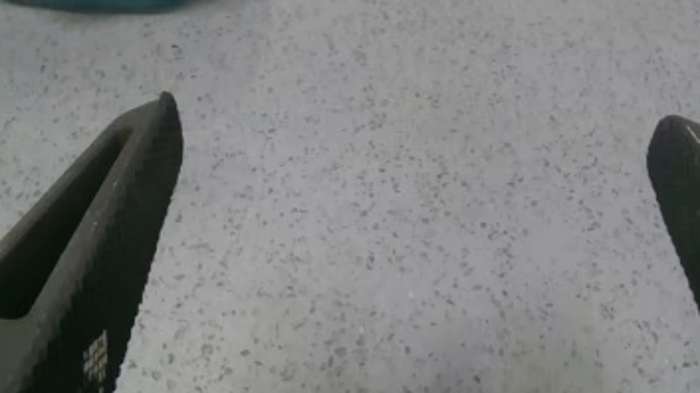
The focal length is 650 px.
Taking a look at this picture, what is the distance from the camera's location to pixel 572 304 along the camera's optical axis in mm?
289

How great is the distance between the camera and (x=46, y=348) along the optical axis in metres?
0.07

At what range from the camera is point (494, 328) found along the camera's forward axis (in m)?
0.28

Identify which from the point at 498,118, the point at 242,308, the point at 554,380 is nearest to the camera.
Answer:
the point at 554,380

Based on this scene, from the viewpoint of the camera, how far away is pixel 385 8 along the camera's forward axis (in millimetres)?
433

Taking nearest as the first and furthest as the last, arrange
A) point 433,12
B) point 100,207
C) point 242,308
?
point 100,207, point 242,308, point 433,12

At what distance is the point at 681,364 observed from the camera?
0.27 m

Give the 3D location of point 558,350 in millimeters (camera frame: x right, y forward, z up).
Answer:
(88, 274, -65)

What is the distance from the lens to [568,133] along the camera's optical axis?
0.36 meters

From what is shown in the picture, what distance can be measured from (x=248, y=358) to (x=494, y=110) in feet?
0.65

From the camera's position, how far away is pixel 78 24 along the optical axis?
42.4cm

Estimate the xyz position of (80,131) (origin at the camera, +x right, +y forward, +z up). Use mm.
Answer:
(-151, 361, 36)

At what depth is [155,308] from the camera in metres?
0.29

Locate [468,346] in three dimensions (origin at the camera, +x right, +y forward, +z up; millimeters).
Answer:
(51, 276, -63)

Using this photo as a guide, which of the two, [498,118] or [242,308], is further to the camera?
[498,118]

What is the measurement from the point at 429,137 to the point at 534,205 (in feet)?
0.23

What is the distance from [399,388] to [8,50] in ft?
1.06

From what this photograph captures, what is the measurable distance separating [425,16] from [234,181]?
0.18 metres

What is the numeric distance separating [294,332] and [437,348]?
61 millimetres

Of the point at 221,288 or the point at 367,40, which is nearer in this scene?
the point at 221,288

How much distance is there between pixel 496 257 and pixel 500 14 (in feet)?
0.65

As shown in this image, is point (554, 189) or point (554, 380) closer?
point (554, 380)

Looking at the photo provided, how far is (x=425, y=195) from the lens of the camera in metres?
0.33
